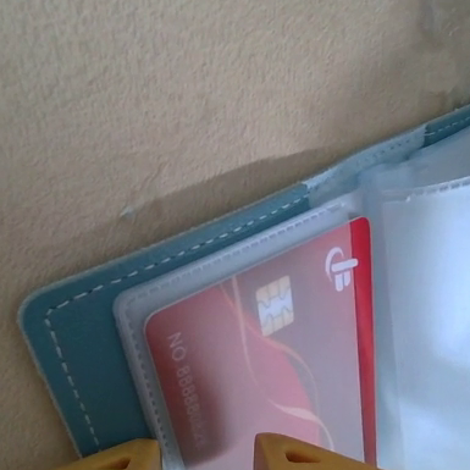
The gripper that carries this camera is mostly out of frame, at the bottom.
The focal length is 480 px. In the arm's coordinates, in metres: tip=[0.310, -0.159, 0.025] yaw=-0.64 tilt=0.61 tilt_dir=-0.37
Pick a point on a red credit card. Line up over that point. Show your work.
Red credit card: at (266, 360)
Going straight down, the gripper lands at: (191, 444)
Error right in the image: about 0.018 m
Error up in the image: about 0.014 m
Image right, in the arm's axes = (cos(yaw), sin(yaw)) = (cos(-0.64), sin(-0.64)) = (0.802, -0.597)
Image up, in the arm's axes = (-sin(yaw), cos(yaw)) = (0.597, 0.802)
Move = error right * image right + error up * image up = 0.018 * (0.802, -0.597) + 0.014 * (0.597, 0.802) = (0.023, 0.000) m
Goal = tip + move = (0.310, -0.159) + (0.023, 0.000) = (0.333, -0.159) m
Length of the move = sqrt(0.023^2 + 0.000^2) = 0.023 m
Lined up before the move (within 0.02 m)? 0.023 >= 0.02, so no
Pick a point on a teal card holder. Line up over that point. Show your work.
Teal card holder: at (77, 360)
Going straight down, the gripper lands at: (191, 444)
Error right in the image: about -0.022 m
Error up in the image: about 0.024 m
Image right, in the arm's axes = (cos(yaw), sin(yaw)) = (cos(-0.64), sin(-0.64)) = (0.802, -0.597)
Image up, in the arm's axes = (-sin(yaw), cos(yaw)) = (0.597, 0.802)
Move = error right * image right + error up * image up = -0.022 * (0.802, -0.597) + 0.024 * (0.597, 0.802) = (-0.003, 0.032) m
Goal = tip + move = (0.310, -0.159) + (-0.003, 0.032) = (0.307, -0.127) m
Length of the move = sqrt((-0.003)^2 + 0.032^2) = 0.032 m
Lined up before the move (within 0.02 m)? 0.032 >= 0.02, so no
